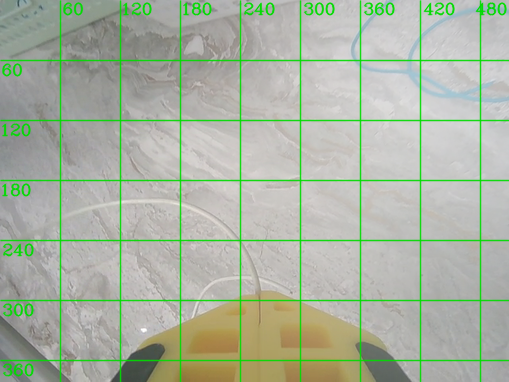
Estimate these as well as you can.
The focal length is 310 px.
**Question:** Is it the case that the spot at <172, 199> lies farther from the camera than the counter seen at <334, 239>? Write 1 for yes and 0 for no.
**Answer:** 1

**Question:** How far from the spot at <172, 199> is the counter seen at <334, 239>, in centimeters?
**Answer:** 12.4

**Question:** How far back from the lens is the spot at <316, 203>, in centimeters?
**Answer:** 18.5

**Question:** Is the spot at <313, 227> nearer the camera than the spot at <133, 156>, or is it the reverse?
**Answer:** spot at <313, 227>

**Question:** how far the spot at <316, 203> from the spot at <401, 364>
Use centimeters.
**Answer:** 9.2

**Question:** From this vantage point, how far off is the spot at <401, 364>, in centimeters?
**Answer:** 15.0

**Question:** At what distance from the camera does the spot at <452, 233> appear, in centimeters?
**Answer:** 15.1

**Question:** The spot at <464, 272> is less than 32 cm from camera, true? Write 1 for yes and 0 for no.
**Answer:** 1

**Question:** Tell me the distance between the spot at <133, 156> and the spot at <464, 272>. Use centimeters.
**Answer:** 24.6

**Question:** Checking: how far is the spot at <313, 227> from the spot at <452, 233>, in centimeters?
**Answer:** 7.0

